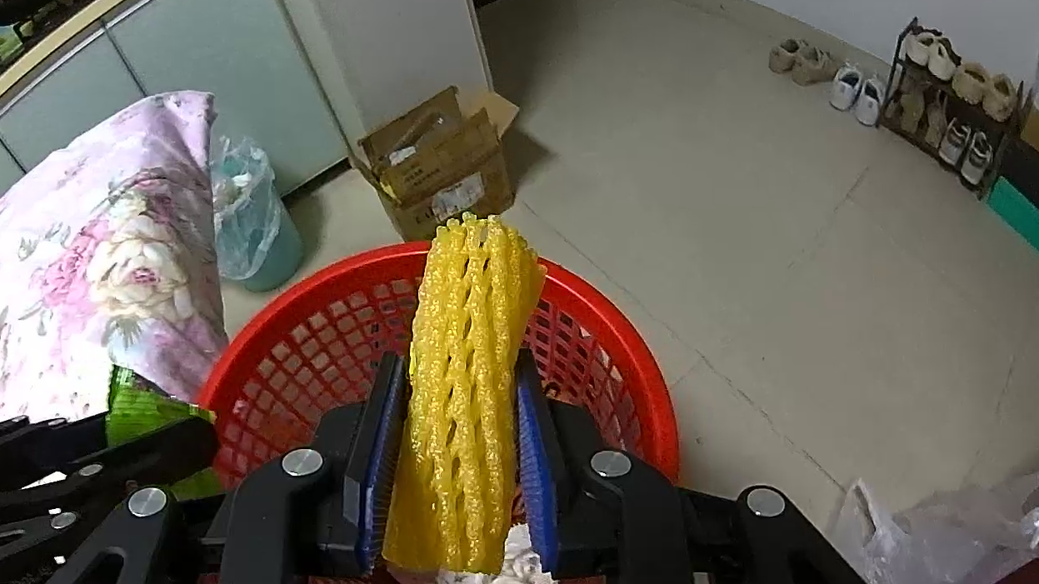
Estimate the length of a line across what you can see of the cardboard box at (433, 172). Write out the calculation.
Physical size ≈ 29.7 cm
Opposite edges: (383, 203), (505, 131)
Size in the image = √((505 - 383)² + (203 - 131)²) = 142 px
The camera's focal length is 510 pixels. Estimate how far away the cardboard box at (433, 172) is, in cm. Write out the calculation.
Distance from the camera = focal length · physical size / size in the image = 510 · 29.7 / 142 = 106.7 cm
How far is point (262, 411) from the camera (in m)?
0.24
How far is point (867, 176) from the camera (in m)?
0.98
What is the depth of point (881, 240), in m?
0.86
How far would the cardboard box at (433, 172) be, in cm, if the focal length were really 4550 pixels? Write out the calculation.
Distance from the camera = focal length · physical size / size in the image = 4550 · 29.7 / 142 = 951.7 cm
